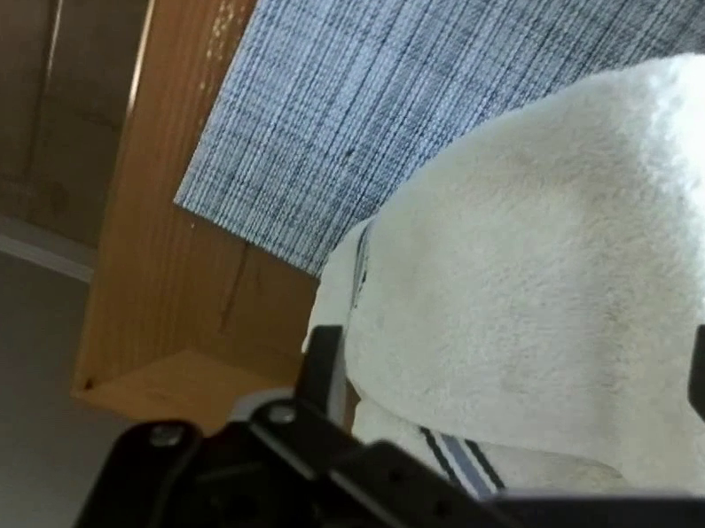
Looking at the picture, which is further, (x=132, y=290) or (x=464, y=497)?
(x=132, y=290)

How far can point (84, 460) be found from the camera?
0.712 metres

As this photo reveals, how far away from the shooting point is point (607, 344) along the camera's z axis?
0.199 m

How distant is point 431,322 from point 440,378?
0.020 m

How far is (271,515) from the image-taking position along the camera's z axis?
0.117 m

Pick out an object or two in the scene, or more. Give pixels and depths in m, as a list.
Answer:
- towel [554, 297]: 0.205 m

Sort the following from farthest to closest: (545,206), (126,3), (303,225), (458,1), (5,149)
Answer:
(5,149)
(126,3)
(303,225)
(458,1)
(545,206)

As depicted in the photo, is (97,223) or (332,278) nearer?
(332,278)

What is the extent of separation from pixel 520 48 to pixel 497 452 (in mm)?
195

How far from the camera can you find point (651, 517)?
0.290 ft

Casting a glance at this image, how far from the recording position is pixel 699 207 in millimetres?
176

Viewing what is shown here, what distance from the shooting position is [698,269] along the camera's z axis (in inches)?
6.98

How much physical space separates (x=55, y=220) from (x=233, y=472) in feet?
3.662

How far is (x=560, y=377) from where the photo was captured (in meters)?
0.209

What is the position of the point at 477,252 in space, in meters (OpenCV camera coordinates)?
(0.043, -0.004, 0.221)

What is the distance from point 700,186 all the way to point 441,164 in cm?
9.4

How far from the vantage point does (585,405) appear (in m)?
0.208

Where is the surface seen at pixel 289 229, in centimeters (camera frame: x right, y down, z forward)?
(-3.4, -1.9, 36.3)
